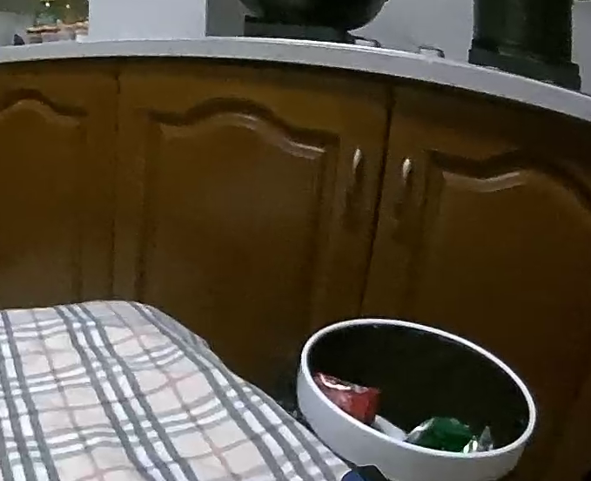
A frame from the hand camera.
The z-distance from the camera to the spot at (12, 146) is 0.968 meters.
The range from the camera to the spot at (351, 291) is 0.802 meters.
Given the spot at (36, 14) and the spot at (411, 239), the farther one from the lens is the spot at (36, 14).
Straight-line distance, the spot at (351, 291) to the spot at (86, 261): 0.504 meters.
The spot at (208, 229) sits 0.861 meters from the camera.
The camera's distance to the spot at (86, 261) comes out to 0.961 meters.
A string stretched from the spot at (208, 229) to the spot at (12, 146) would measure 0.468 meters.
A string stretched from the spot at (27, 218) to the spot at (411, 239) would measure 0.742 meters.
